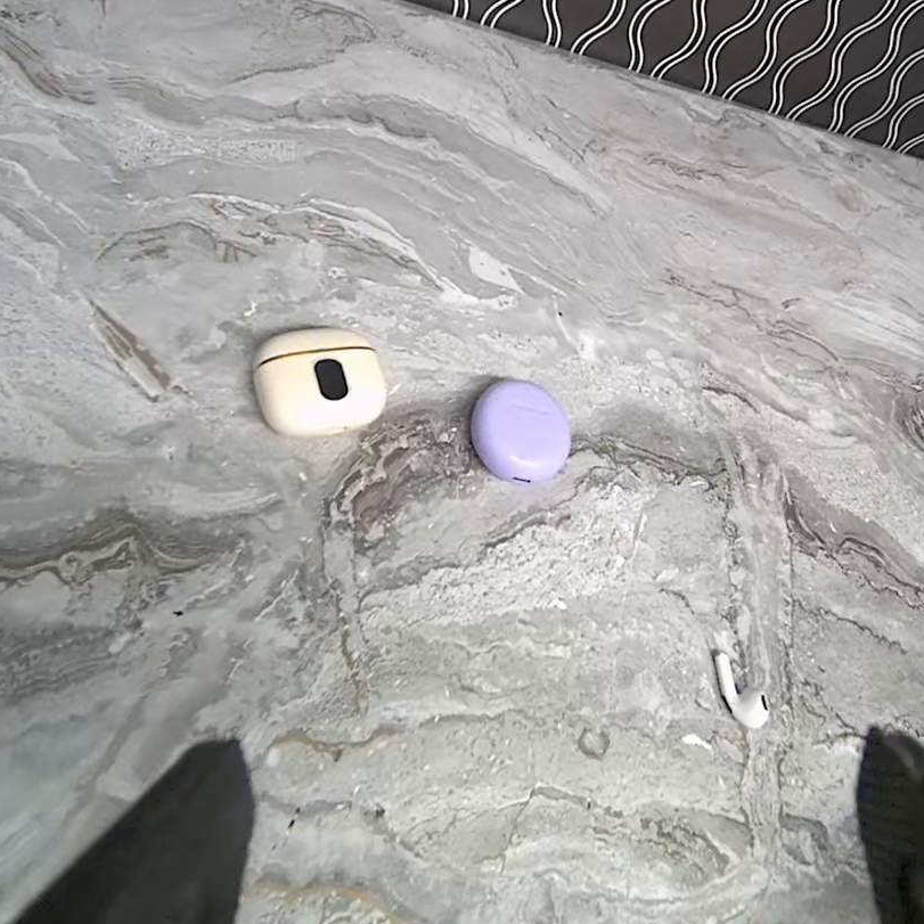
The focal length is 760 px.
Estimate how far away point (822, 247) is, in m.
0.62
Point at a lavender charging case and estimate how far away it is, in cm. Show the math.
Location: (523, 432)
Endpoints: (521, 381), (521, 481)
Apparent span = 481 - 381 = 100 px
Real span ≈ 4.6 cm
Depth = focal length × real span / apparent span = 760 × 4.6 / 100 = 35.0 cm
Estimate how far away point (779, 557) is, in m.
0.41
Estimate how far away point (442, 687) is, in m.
0.30
